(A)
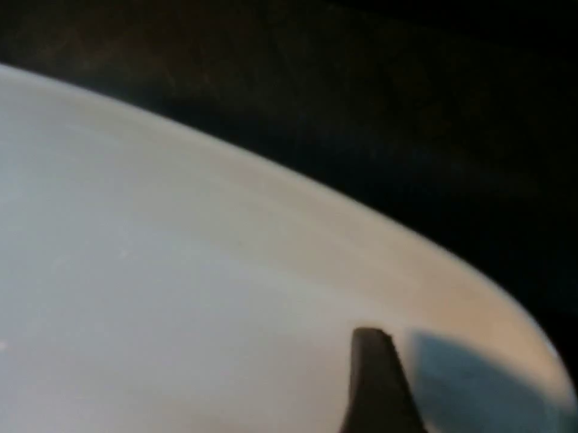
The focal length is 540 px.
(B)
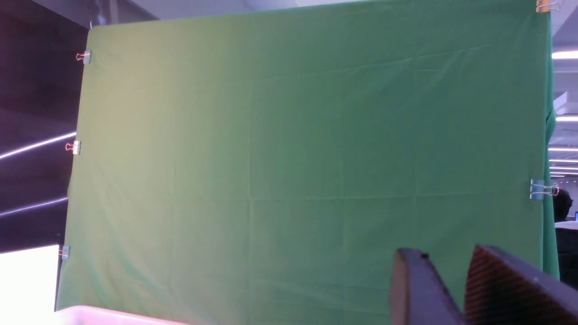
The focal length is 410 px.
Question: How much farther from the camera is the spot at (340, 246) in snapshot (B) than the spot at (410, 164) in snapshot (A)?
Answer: 64.7 cm.

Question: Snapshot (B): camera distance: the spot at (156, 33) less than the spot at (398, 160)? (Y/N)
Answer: N.

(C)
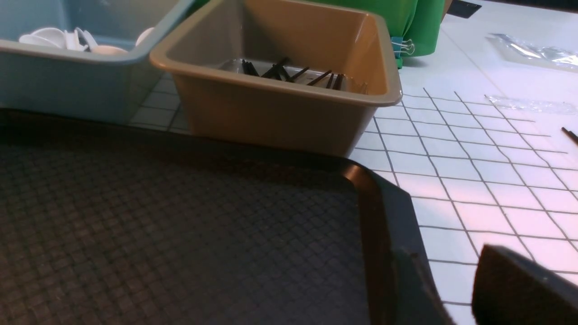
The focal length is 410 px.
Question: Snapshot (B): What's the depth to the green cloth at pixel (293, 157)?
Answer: Around 80.9 cm.

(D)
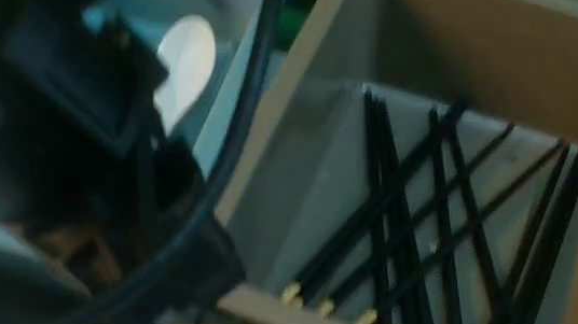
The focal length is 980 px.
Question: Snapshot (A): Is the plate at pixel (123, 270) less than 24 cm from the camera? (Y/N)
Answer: Y.

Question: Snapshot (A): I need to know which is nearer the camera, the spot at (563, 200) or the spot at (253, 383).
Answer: The spot at (563, 200).

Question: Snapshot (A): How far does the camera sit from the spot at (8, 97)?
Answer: Around 15.0 cm.

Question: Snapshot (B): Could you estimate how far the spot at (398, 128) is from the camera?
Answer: Around 75.7 cm.

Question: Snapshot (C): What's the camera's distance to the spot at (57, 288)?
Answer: Around 25.1 cm.

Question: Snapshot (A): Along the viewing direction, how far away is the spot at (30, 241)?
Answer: Around 16.3 cm.

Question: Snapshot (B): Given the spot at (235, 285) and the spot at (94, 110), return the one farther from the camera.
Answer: The spot at (94, 110).

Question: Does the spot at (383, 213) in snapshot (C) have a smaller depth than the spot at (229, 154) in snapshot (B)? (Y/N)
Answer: Y.

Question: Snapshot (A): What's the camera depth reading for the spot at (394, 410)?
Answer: Around 8.2 cm.

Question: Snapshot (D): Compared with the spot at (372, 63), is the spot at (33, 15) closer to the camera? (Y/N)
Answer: Y.

